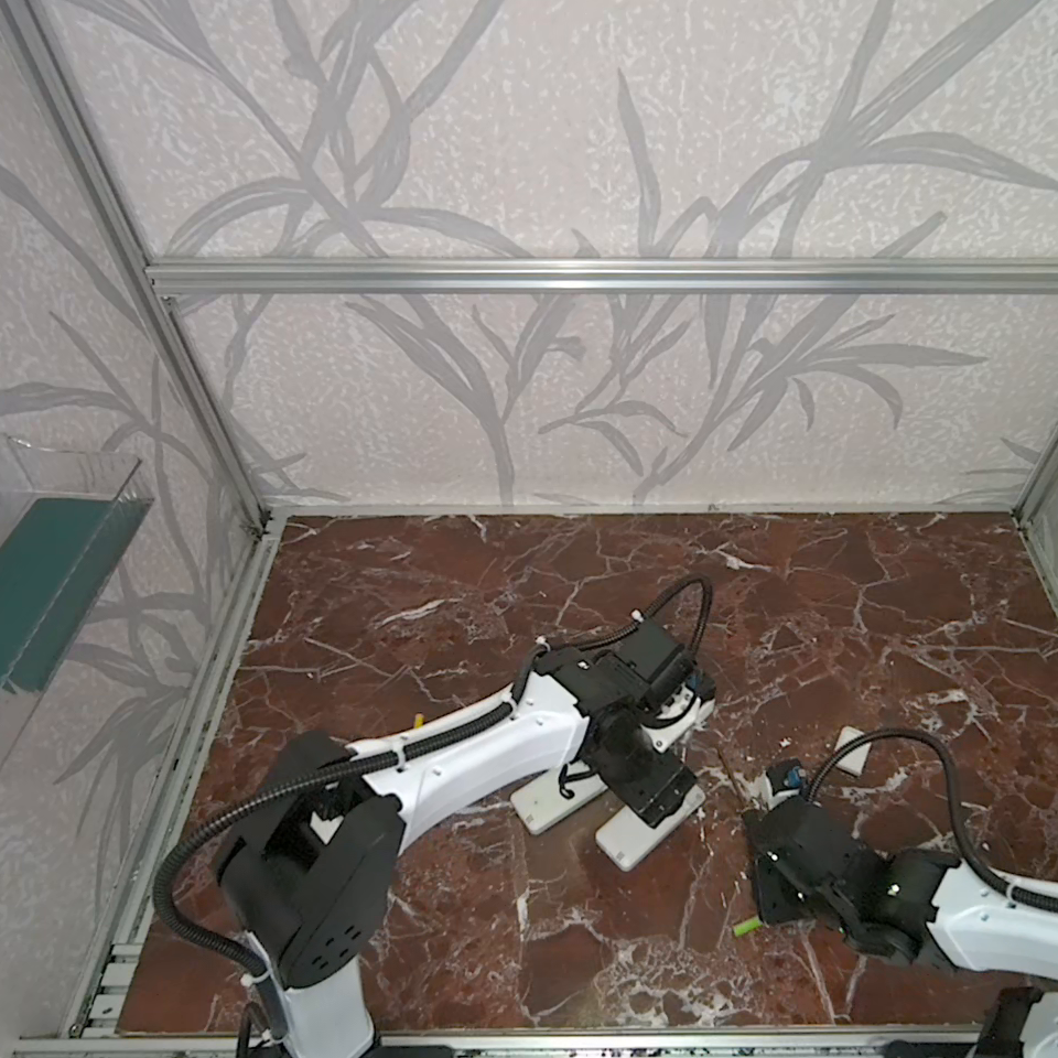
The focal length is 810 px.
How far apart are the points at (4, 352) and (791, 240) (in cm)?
84.3
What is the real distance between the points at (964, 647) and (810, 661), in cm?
21.5
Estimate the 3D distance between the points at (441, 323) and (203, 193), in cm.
29.3
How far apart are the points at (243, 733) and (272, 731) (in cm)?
3.6
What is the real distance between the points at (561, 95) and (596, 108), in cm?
3.9
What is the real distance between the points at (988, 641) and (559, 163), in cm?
81.4
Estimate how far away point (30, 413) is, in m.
0.813
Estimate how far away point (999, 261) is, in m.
0.988
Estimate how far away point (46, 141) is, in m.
0.828
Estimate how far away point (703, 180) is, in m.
0.914
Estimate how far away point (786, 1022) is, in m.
0.799
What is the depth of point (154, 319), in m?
0.990
